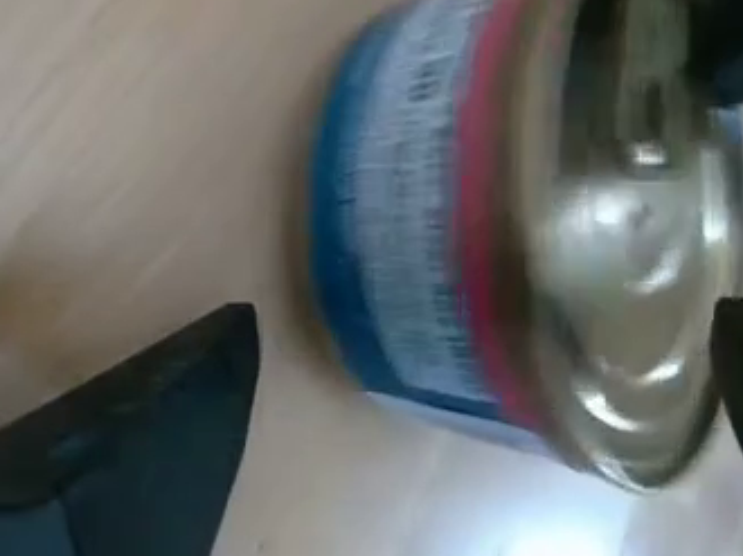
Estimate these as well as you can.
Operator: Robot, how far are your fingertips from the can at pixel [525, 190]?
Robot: around 2.6 cm
